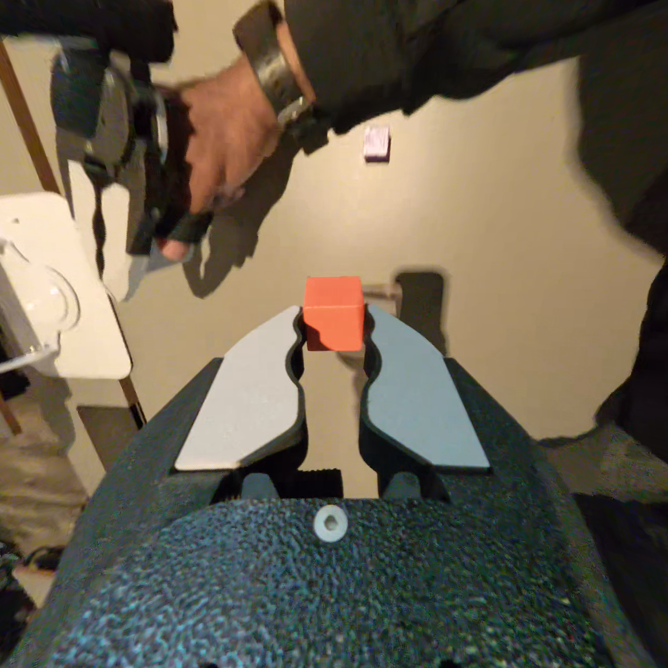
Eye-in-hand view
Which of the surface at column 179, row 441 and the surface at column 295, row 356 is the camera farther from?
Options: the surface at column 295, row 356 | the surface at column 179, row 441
the surface at column 295, row 356
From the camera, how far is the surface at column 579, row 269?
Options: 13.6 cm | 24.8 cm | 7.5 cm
24.8 cm
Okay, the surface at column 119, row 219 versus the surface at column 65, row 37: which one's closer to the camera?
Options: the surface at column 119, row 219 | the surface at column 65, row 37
the surface at column 65, row 37
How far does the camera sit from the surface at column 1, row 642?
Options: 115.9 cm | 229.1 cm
229.1 cm
